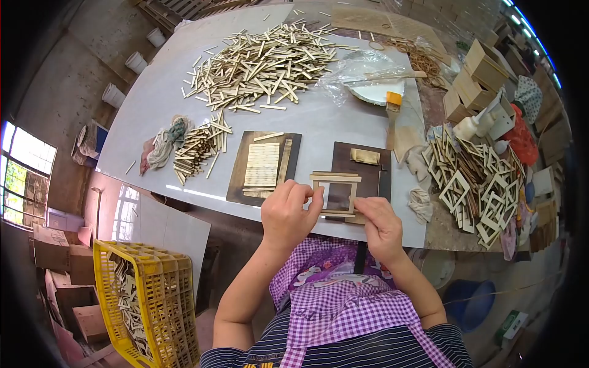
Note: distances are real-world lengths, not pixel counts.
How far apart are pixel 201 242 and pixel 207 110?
500mm

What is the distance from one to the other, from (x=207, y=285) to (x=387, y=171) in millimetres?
1214

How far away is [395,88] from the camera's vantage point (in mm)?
411

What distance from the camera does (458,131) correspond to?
1.198ft

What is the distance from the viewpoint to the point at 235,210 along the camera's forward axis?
44.0 centimetres

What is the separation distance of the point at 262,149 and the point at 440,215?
49.9 cm

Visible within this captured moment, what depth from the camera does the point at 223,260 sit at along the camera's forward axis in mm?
1057

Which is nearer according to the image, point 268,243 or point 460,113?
point 268,243

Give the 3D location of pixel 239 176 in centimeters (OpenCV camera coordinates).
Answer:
(-12.4, -2.9, 45.8)

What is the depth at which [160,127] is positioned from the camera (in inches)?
22.14

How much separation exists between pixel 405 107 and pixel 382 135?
0.148 metres

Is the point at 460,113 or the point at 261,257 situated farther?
the point at 460,113

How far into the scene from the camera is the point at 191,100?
1.872ft

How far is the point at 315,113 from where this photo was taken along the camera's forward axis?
1.564ft

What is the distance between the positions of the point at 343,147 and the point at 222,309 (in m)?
0.444

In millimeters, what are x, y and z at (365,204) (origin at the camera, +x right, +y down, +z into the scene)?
(122, 26, 286)

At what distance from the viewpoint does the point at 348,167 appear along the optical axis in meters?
0.419

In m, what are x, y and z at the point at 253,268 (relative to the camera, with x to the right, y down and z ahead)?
(-0.062, 0.140, 0.304)

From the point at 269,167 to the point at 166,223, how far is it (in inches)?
24.50

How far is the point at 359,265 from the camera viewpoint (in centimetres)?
43.0
